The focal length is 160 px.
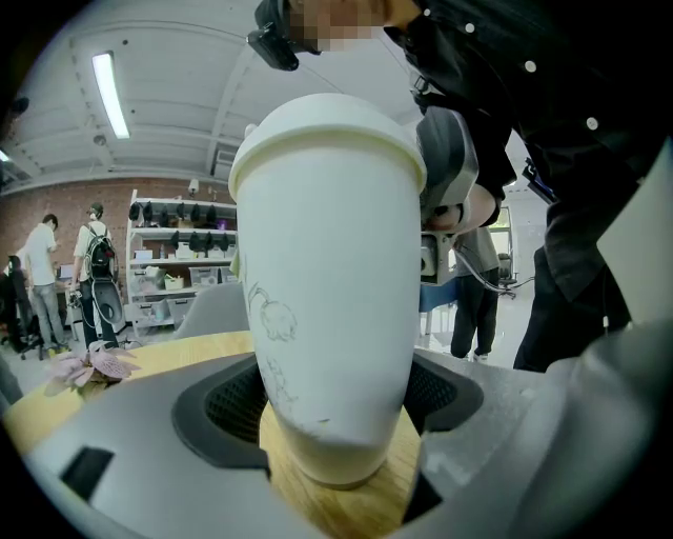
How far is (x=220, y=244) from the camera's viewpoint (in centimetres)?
212.4

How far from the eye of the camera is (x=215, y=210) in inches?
80.59

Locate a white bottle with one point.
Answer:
(326, 283)

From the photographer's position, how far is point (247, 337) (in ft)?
0.991

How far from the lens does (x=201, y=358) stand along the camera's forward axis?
202mm

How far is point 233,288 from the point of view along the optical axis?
61.3 cm

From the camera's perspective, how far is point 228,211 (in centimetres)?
225.9

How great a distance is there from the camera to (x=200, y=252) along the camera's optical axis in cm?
193.2

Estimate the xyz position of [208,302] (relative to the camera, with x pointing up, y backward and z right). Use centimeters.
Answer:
(-12.6, -51.9, -49.7)

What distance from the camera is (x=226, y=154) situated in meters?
1.902
